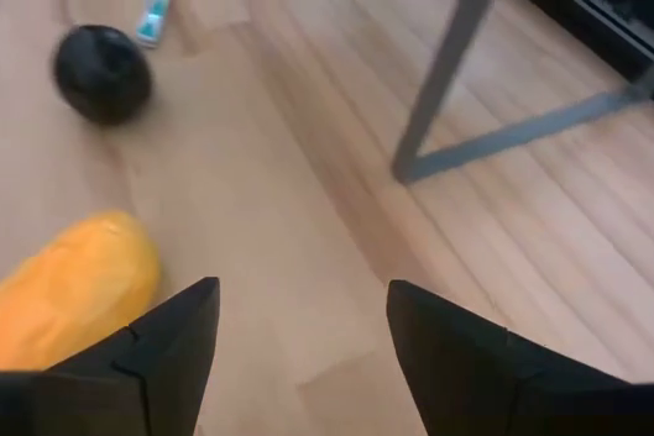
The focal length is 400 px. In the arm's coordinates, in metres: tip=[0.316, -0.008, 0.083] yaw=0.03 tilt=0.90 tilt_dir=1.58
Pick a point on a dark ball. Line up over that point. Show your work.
Dark ball: pixel (101, 73)
Going straight down, the gripper lands at: (290, 366)
Error right in the picture ≈ -0.109 m
Error up in the picture ≈ 0.152 m
Picture right, in the arm's axes = (cos(yaw), sin(yaw)) = (cos(0.03), sin(0.03)) = (1.000, 0.030)
Picture up, in the arm's axes = (-sin(yaw), cos(yaw)) = (-0.030, 1.000)
Move = error right × picture right + error up × picture up = -0.109 × (1.000, 0.030) + 0.152 × (-0.030, 1.000) = (-0.114, 0.149) m
New position = tip + move = (0.316, -0.008) + (-0.114, 0.149) = (0.202, 0.141) m
Distance to move = √((-0.114)² + 0.149²) = 0.188 m
Lined up before the move (within 0.02 m)? 0.188 ≥ 0.02, so no
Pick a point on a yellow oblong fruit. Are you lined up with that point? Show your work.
Yellow oblong fruit: pixel (77, 292)
Going straight down, the gripper lands at: (290, 366)
Error right in the picture ≈ -0.088 m
Error up in the picture ≈ 0.018 m
Picture right, in the arm's axes = (cos(yaw), sin(yaw)) = (cos(0.03), sin(0.03)) = (1.000, 0.030)
Picture up, in the arm's axes = (-sin(yaw), cos(yaw)) = (-0.030, 1.000)
Move = error right × picture right + error up × picture up = -0.088 × (1.000, 0.030) + 0.018 × (-0.030, 1.000) = (-0.089, 0.015) m
New position = tip + move = (0.316, -0.008) + (-0.089, 0.015) = (0.227, 0.007) m
Distance to move = √((-0.089)² + 0.015²) = 0.090 m
Lined up (within 0.02 m)? 0.090 ≥ 0.02, so no
